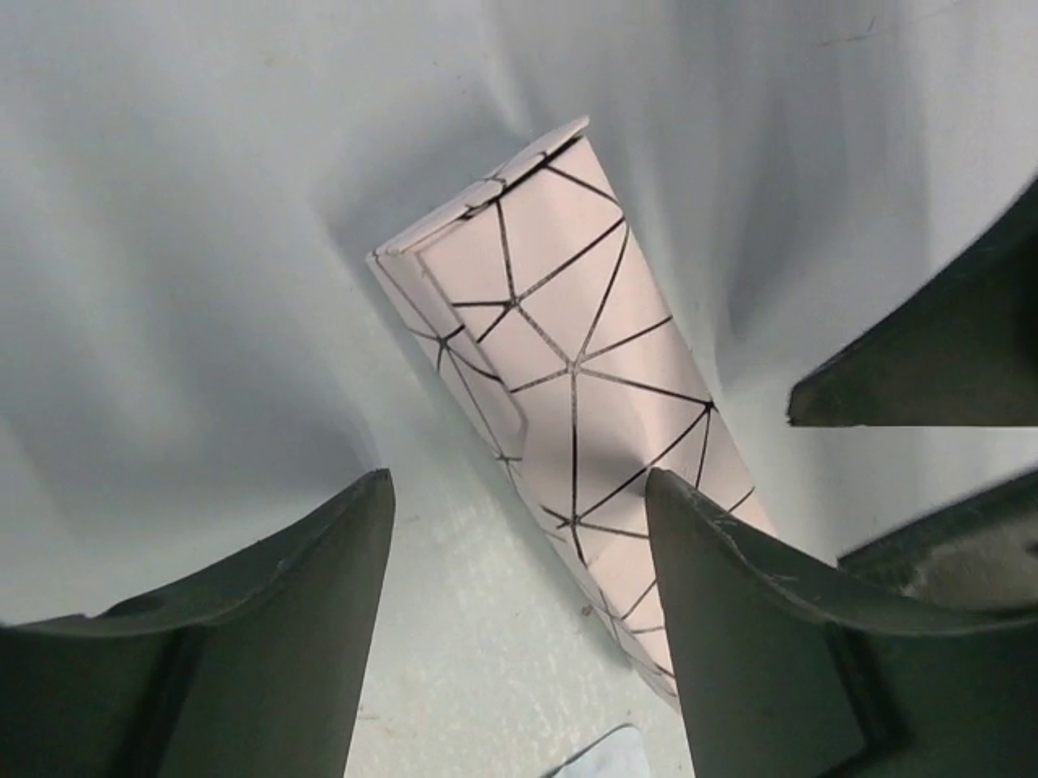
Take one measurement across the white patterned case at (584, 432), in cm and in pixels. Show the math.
True span ≈ 5.2 cm
Opposite edges: (513, 480), (692, 362)
Apparent span = √((692 − 513)² + (480 − 362)²) = 214 px
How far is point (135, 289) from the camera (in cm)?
12.3
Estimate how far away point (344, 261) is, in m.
0.141
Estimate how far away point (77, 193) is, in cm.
11.6
